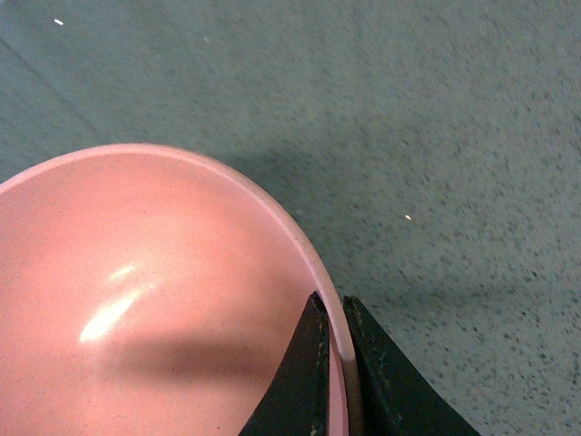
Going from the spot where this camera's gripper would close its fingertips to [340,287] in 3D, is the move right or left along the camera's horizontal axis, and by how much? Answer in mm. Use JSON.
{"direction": "right", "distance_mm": 20}

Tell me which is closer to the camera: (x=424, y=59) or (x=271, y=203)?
(x=271, y=203)

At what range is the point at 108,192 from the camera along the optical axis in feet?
0.40

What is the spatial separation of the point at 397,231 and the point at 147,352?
0.14 metres

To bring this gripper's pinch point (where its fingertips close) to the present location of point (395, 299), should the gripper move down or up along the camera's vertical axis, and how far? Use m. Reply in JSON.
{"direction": "down", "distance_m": 0.019}

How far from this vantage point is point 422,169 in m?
0.22

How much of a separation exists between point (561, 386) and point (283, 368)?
16.1 centimetres

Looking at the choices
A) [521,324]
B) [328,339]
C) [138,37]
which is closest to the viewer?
[328,339]

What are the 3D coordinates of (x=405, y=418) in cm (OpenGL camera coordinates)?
(1.9, -3.3, -6.0)

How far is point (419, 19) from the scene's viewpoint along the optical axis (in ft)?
0.88

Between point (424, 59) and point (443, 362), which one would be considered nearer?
point (443, 362)

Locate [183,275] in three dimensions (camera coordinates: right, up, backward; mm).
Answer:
(-42, -21, -141)

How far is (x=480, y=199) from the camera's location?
0.675 ft

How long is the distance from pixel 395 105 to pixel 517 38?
95mm

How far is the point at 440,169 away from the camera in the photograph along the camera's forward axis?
8.61 inches

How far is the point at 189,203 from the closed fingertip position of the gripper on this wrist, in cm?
5.7

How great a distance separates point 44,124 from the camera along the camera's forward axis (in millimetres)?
326

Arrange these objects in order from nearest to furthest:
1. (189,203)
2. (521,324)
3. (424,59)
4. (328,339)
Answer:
(328,339) → (189,203) → (521,324) → (424,59)

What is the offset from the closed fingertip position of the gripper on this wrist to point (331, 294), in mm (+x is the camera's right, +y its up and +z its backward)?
(2, 6, 16)

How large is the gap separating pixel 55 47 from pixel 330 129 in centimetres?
31.7

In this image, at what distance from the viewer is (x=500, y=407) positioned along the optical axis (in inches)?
6.52

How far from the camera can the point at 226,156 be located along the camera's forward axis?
0.26 m

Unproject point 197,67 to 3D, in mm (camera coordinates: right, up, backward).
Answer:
(-80, 132, -307)

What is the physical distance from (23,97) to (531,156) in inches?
17.11

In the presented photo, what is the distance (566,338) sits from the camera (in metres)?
0.17

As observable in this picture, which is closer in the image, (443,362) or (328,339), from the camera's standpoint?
(328,339)

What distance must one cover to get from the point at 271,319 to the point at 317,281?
5.2cm
